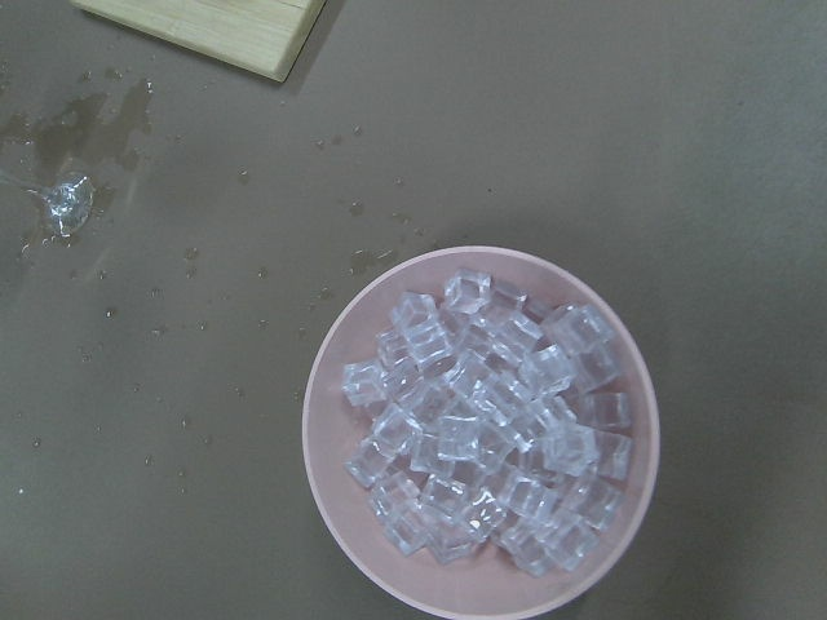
Q1. what depth is the ice seen at (469, 287) at
[A] 366 mm
[B] 232 mm
[C] 147 mm
[D] 577 mm
A1. A

Q2. Give your best guess for how wide the ice seen at (469, 287) is.
[A] 43 mm
[B] 66 mm
[C] 28 mm
A2. C

